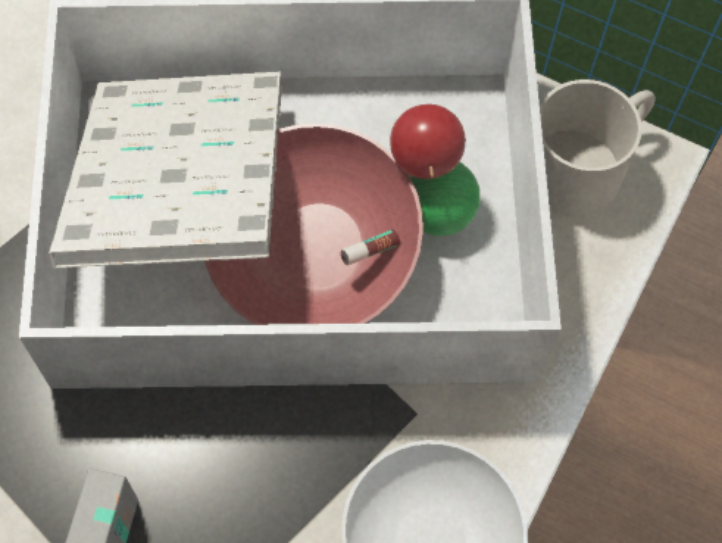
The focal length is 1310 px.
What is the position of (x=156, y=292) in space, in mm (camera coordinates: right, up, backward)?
(-173, -17, -1101)

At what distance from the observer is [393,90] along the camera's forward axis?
3.885 feet

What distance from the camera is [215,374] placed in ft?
3.429

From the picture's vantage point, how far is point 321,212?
111.6 cm

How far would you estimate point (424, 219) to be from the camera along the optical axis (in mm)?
1084

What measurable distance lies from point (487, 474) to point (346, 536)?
0.121 meters

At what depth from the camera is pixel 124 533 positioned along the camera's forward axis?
39.58 inches

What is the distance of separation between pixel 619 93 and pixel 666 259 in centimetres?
105.2

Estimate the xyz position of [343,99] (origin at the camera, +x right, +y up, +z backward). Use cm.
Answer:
(-1.6, 15.6, -117.9)

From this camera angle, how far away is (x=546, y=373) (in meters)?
1.086

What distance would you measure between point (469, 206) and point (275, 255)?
170 millimetres

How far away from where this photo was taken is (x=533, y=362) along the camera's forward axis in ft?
3.401

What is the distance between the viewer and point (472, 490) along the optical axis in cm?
103.2

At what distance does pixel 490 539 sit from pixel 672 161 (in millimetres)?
381

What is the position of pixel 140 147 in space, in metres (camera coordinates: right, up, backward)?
(-0.179, 0.100, -1.052)

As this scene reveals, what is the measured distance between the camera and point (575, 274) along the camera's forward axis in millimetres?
1122
